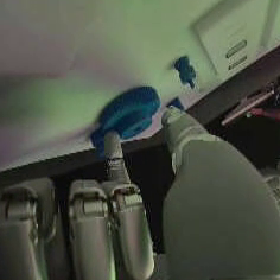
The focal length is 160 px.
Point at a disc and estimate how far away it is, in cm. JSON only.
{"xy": [127, 112], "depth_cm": 13.1}
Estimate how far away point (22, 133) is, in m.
0.087
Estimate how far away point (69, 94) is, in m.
0.087
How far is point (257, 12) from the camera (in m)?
0.083
